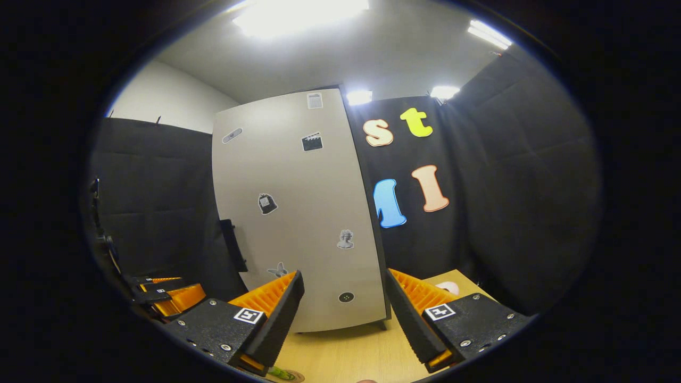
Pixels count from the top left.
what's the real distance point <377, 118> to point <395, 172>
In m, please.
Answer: 0.433
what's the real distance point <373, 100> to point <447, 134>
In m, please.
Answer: 0.572
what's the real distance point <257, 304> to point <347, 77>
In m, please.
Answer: 2.315
